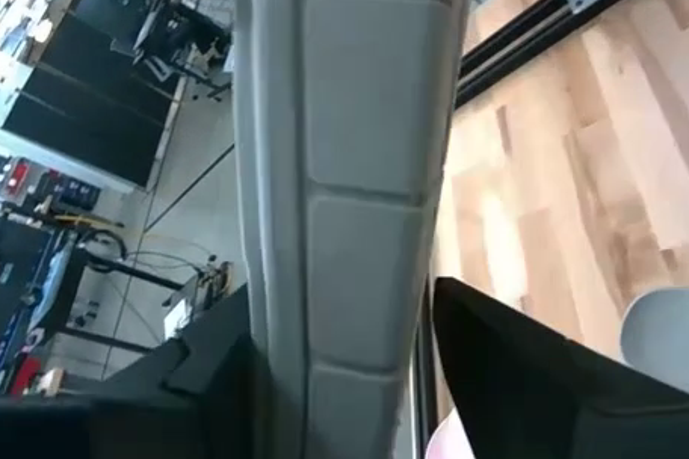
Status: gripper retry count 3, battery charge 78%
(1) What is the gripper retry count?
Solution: 3 retries
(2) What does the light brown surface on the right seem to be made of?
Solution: It seems to be made of wood.
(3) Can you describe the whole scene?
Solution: A long grey object with rectangular panels fills the middle of the view, with dark gripper fingers on either side of its lower part. To the right is a pale wooden surface with a rounded grey item at its edge. To the left is a floor with dark furniture, cables and assorted equipment.
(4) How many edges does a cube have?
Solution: A cube has twelve edges.
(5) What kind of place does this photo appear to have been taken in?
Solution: It appears to be a workshop or lab with equipment and cables around.
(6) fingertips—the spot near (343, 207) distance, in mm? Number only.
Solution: 48
